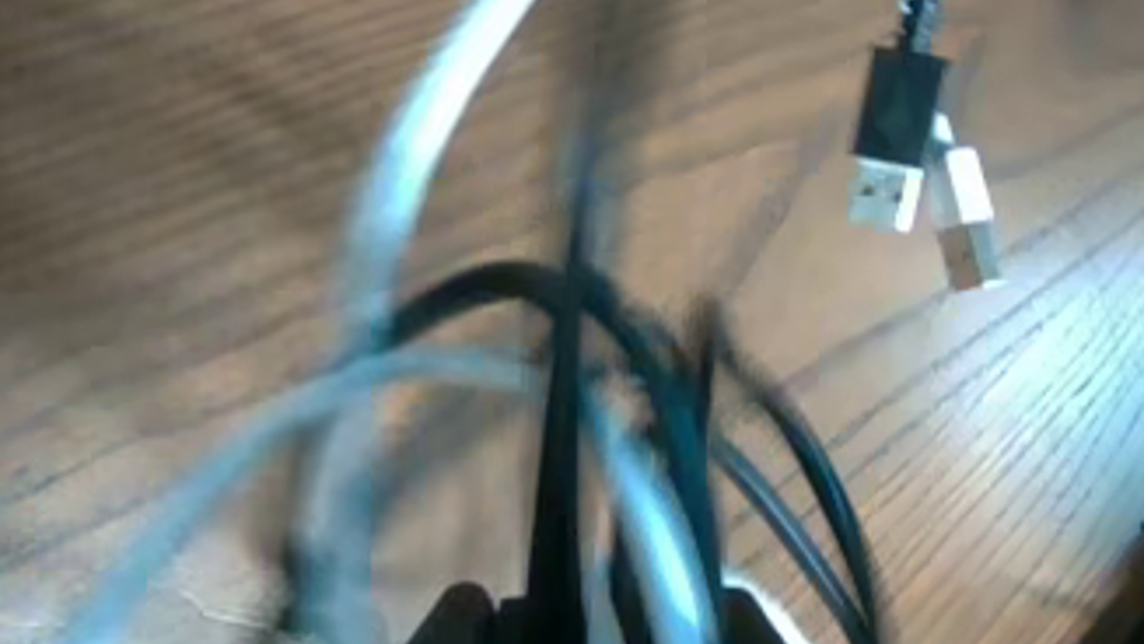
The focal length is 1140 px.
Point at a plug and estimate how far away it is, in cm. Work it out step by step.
Position in the image: (900, 92)
Edges: (875, 224), (912, 49)
Apparent size = sqrt((912 - 875)^2 + (224 - 49)^2) = 179 px
Actual size: about 3.4 cm
Distance = focal length * actual size / apparent size = 1140 * 3.4 / 179 = 21.7 cm
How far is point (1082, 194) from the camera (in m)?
0.408
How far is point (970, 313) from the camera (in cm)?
36.2
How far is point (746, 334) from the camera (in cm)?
30.5
